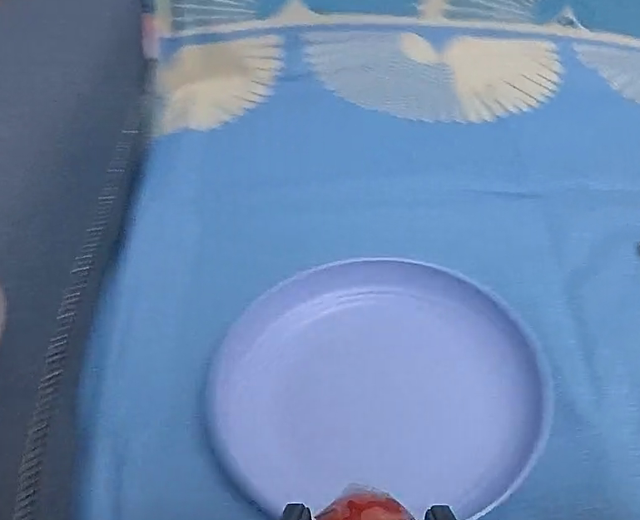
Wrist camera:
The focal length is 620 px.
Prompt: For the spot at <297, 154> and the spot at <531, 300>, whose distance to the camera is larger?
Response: the spot at <297, 154>

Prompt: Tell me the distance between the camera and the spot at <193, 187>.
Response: ~21 inches

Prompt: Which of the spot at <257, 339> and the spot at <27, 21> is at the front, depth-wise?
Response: the spot at <257, 339>

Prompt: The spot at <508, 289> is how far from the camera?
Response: ~17 inches

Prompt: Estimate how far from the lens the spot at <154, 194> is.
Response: ~21 inches

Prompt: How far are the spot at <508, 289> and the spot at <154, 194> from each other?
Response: ~12 inches

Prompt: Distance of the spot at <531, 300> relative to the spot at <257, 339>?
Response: ~8 inches

